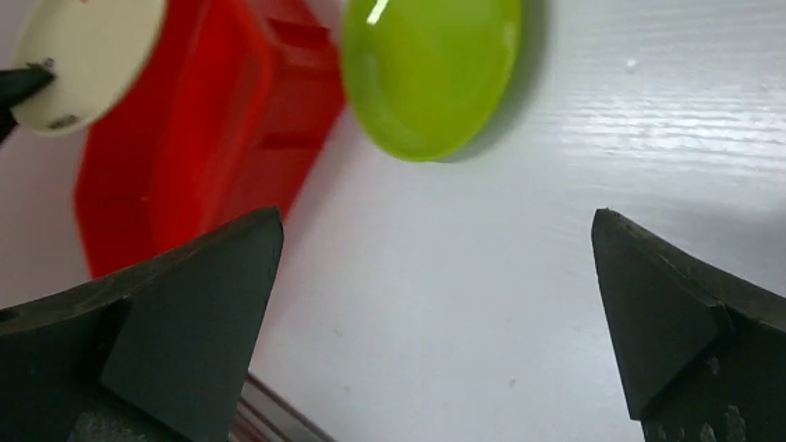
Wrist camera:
Query: Direction check: does moving the lime green plate @ [432, 23] to the cream plate @ [91, 29] mean going left or right in the image? Return JSON.
Result: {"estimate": "left"}
Query: Does a forward move of 40 centimeters take the gripper's fingertips past the cream plate @ [91, 29]? Return JSON.
Result: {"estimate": true}
